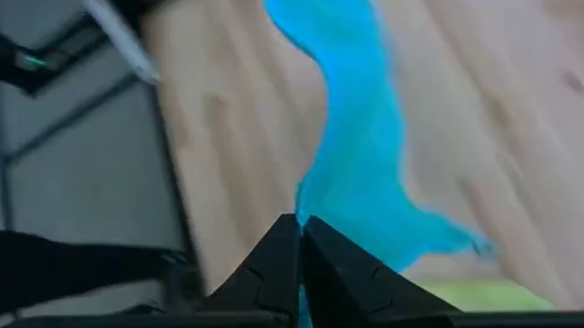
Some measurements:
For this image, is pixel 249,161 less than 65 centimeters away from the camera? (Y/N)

Y.

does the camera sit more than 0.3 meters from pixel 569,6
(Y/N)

Y.

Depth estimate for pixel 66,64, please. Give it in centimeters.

65.2 centimeters.

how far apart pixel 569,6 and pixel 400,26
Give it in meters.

0.156 meters.

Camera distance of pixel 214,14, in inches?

21.9 inches.

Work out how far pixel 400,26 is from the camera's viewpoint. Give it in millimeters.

446 millimeters.

